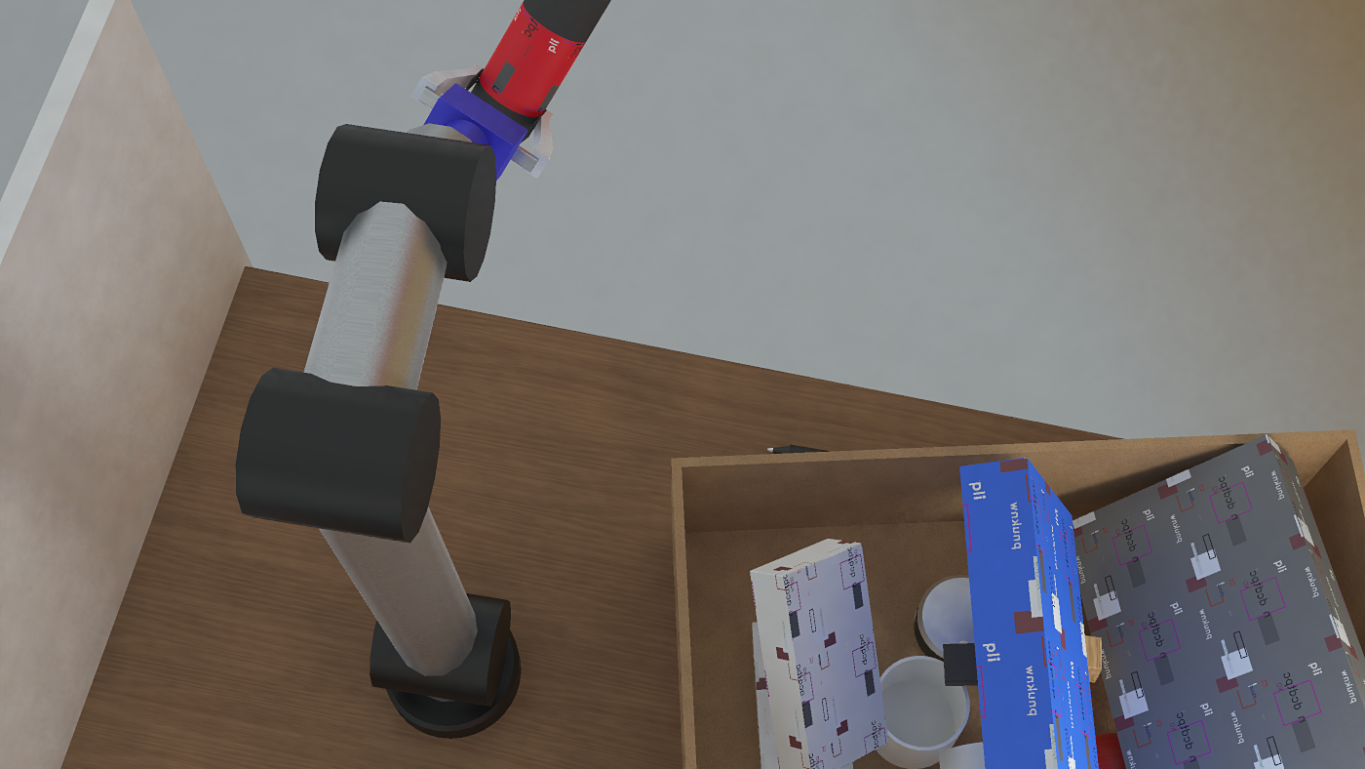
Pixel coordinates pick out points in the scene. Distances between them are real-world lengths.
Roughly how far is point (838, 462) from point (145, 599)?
2.179 feet

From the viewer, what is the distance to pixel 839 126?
2712 mm

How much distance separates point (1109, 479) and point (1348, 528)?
8.20 inches

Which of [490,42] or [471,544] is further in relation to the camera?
[490,42]

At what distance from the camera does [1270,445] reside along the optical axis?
4.906ft

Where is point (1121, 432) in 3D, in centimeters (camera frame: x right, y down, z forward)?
(63.0, 6.9, 249.5)

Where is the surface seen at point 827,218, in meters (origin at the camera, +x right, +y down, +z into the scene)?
(0.220, -0.252, 2.642)

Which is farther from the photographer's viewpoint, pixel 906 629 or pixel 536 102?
pixel 906 629

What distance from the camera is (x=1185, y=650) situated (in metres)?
1.465

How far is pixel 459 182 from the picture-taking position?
1.147 meters

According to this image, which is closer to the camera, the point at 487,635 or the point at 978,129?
the point at 487,635

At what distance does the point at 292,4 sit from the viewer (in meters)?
2.806

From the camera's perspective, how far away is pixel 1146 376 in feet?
8.310

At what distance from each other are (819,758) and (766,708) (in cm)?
12.5

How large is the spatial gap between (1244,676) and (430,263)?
75.5 centimetres

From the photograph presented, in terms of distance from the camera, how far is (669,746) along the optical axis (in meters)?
1.578

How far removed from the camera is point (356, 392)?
1.057 meters

